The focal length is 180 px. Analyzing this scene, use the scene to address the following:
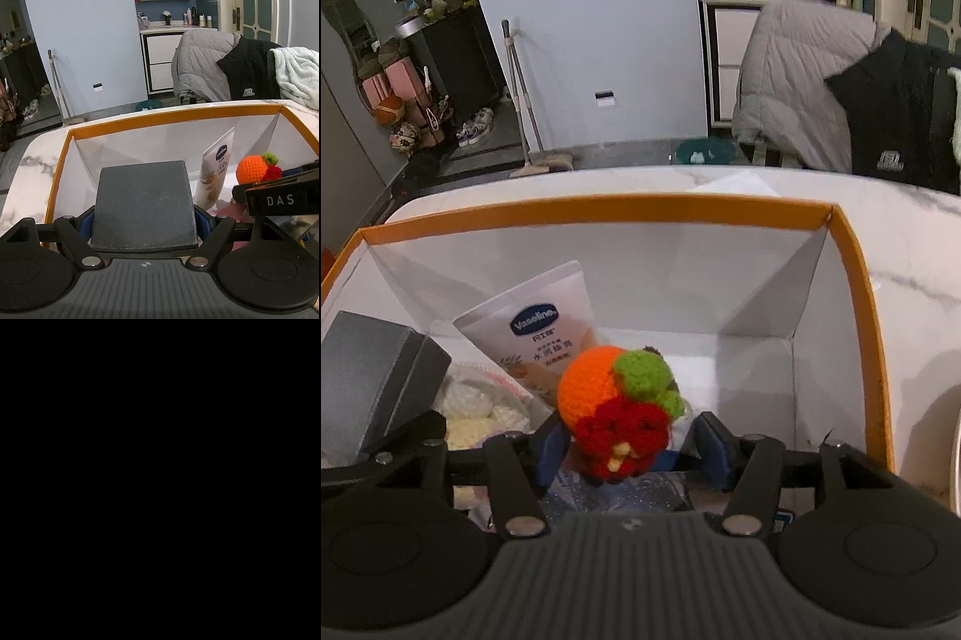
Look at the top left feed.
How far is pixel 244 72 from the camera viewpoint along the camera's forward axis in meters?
0.64

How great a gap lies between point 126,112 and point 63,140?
1.41 m

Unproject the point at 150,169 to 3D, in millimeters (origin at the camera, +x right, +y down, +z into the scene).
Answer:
(-7, 8, 143)

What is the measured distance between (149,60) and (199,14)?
903 mm

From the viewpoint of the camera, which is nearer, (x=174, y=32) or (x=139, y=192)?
(x=139, y=192)

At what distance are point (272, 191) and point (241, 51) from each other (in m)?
0.74

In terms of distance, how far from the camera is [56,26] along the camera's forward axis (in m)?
1.03

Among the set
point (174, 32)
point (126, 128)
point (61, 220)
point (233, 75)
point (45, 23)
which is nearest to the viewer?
point (61, 220)

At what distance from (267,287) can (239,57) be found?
0.79 metres

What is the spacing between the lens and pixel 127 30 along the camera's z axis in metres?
1.26

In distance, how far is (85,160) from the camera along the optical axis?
224mm

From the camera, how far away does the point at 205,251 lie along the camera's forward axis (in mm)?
66

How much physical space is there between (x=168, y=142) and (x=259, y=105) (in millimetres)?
134

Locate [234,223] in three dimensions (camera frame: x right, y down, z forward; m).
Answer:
(0.042, 0.035, 0.090)

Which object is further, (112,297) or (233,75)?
(233,75)

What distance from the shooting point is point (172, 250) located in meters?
0.10

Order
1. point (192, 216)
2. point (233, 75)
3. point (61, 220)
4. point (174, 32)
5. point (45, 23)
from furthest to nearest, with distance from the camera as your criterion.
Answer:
point (174, 32) > point (45, 23) > point (233, 75) > point (192, 216) > point (61, 220)

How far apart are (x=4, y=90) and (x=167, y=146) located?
263.1 centimetres

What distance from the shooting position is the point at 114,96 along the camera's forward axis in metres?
1.69

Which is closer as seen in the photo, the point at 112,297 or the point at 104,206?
the point at 112,297

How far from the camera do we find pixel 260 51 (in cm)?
55.9

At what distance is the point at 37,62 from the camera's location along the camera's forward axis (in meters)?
2.23

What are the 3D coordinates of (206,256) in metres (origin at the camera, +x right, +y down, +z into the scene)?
(0.019, 0.038, 0.063)
